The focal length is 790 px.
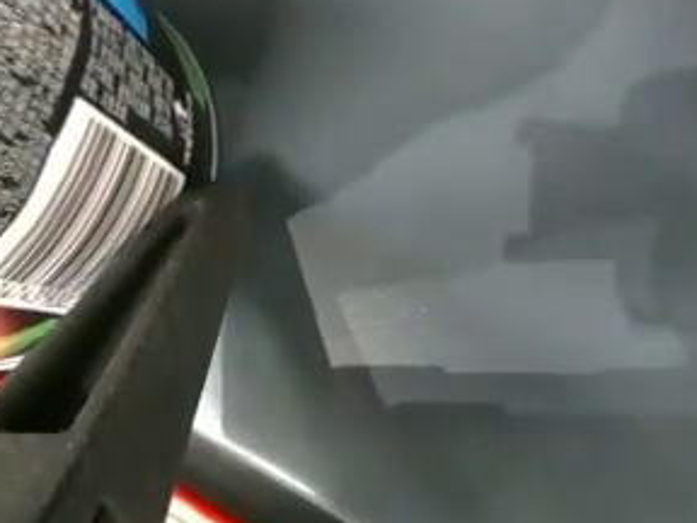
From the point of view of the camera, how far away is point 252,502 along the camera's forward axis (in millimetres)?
133

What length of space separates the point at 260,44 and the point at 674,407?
0.307 feet

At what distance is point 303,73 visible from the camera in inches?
5.51

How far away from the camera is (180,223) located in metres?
0.12

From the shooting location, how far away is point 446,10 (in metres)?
0.14

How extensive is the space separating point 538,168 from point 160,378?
0.233 ft

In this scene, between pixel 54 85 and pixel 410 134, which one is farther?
pixel 410 134

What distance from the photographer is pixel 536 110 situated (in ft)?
0.45

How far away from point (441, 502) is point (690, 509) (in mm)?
40

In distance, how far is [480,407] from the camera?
129mm

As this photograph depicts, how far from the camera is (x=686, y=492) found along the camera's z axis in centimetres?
12.3

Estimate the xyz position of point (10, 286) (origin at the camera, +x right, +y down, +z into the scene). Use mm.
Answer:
(-41, 3, 109)

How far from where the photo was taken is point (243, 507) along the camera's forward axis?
133mm

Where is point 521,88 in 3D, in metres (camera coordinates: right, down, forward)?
(0.031, -0.030, 0.137)

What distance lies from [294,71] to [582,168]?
53 millimetres

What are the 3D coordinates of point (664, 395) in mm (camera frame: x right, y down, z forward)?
(52, 23, 126)

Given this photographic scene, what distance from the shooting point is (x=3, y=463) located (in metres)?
0.08

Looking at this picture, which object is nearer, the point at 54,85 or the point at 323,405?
the point at 54,85

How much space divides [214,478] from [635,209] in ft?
0.27

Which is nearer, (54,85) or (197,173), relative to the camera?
(54,85)
